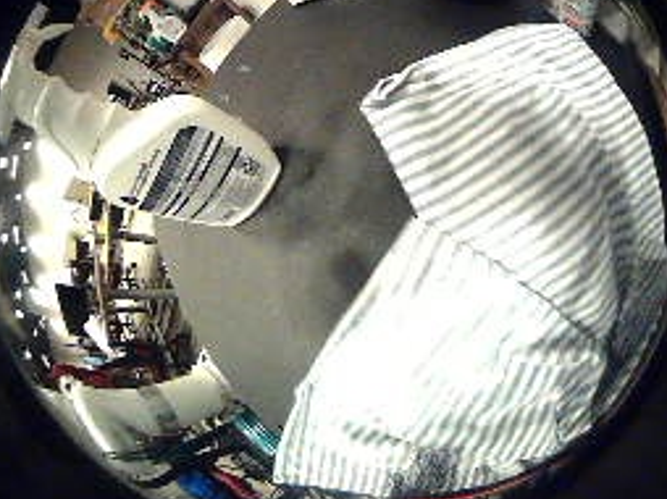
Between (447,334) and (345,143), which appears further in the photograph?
(345,143)

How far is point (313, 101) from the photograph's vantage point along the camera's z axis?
6.88 inches

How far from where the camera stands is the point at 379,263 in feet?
0.499

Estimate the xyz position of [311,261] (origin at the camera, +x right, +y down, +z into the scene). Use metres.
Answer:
(-0.020, 0.011, 0.178)

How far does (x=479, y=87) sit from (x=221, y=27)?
1265 millimetres

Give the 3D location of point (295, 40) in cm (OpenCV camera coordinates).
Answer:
(-6.3, -31.7, 18.8)

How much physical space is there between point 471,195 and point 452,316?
7.9 cm

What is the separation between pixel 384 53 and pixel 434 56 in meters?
0.065

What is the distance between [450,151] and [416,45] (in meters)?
0.136

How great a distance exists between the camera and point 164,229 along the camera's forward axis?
0.315 m

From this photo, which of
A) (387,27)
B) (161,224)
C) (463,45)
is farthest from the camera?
(161,224)

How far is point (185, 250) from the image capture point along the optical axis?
273 mm

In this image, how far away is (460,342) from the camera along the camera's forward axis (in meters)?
0.108

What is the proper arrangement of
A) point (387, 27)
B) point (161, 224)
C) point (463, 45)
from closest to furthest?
point (463, 45), point (387, 27), point (161, 224)

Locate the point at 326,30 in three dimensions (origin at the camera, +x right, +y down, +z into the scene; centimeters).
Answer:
(-1.0, -30.5, 16.4)

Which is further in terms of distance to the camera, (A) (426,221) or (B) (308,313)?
(B) (308,313)

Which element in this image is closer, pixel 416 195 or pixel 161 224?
pixel 416 195

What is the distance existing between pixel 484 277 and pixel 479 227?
0.033m

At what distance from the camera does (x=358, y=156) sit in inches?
6.17

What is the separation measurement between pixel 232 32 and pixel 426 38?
0.951m

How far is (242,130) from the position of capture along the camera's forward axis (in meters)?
0.132

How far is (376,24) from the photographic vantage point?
13.4 cm

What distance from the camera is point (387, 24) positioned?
129mm
